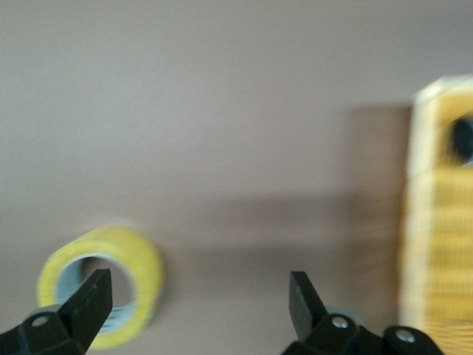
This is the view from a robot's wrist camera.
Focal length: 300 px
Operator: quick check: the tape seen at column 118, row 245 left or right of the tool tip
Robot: Left
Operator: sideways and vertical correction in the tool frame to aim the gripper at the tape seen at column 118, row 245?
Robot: Left 0.089 m / down 0.028 m
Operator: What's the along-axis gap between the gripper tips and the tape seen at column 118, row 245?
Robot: 0.122 m
